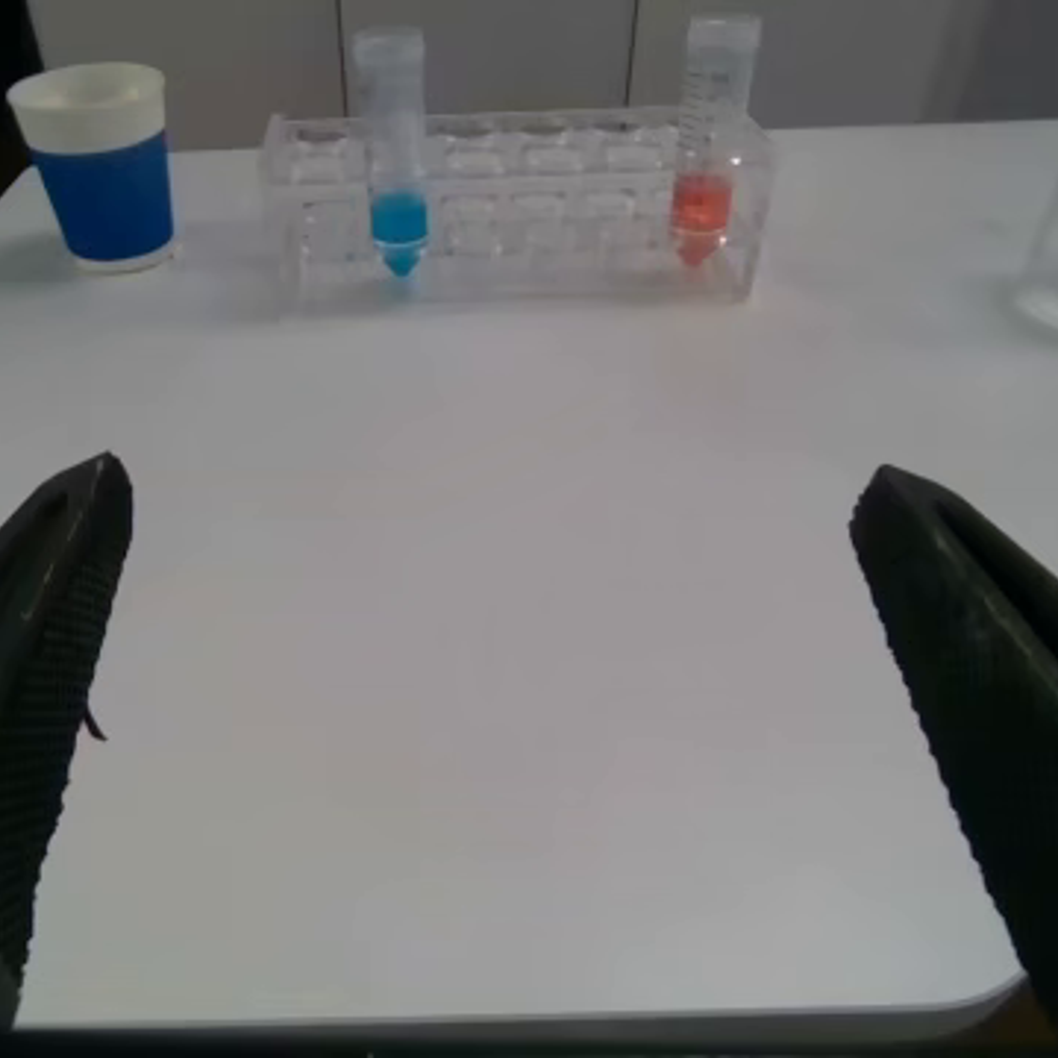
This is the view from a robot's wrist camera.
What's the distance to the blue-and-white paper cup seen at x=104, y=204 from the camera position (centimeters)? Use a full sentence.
Looking through the camera, the blue-and-white paper cup seen at x=104, y=204 is about 48.9cm away.
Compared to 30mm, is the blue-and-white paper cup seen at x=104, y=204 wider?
Yes.
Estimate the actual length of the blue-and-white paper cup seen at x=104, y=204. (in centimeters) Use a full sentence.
The real-world length of the blue-and-white paper cup seen at x=104, y=204 comes to approximately 10.5cm.
